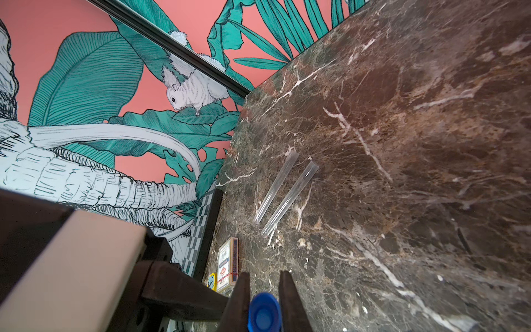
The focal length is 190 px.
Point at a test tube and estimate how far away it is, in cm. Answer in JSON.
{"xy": [312, 167], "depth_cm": 27.2}
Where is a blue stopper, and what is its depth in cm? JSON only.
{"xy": [264, 308], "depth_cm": 7.9}
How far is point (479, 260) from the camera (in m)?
0.125
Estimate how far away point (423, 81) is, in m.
0.192
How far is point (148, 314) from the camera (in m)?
0.104
